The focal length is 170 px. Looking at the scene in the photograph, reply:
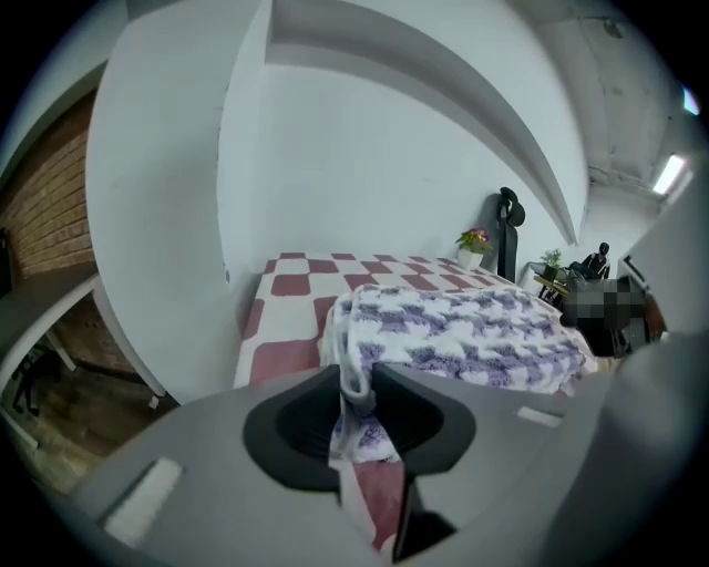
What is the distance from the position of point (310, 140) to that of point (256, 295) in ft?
1.443

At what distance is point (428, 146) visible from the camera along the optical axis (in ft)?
1.556

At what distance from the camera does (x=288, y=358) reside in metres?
0.148

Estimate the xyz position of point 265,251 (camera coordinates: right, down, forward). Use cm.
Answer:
(-27.4, -9.5, 47.0)

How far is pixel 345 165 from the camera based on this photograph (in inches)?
17.11

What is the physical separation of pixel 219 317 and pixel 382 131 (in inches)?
27.24

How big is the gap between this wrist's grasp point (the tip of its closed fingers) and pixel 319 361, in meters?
0.064

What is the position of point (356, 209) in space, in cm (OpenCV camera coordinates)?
(0.4, -23.4, 50.6)

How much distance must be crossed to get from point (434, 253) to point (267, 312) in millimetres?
700

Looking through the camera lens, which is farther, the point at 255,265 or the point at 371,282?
the point at 255,265

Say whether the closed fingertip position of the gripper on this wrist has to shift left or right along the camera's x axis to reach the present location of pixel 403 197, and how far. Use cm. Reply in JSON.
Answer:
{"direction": "right", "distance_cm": 16.3}

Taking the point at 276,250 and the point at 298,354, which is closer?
the point at 298,354

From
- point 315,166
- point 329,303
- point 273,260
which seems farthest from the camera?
point 315,166

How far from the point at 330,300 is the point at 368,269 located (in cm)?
16.8

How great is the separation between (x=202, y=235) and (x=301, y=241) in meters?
0.283

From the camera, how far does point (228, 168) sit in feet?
0.801

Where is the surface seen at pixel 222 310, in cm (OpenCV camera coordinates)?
(-30.0, 6.3, 31.6)

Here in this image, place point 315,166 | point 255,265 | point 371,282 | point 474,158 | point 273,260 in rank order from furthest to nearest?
point 474,158 > point 255,265 > point 315,166 > point 273,260 > point 371,282

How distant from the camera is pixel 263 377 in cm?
12.4

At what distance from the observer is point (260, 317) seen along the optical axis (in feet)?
0.632

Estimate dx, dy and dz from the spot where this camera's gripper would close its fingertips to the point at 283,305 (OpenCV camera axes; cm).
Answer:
(-11.0, -2.2, 11.4)

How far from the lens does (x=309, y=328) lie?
0.627 feet

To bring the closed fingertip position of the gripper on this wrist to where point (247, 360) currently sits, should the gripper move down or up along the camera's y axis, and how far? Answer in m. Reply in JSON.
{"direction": "down", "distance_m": 0.021}

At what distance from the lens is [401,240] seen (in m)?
0.611

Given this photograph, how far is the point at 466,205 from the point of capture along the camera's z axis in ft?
2.105

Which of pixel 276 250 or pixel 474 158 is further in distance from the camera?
pixel 474 158

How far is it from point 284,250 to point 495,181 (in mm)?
1059
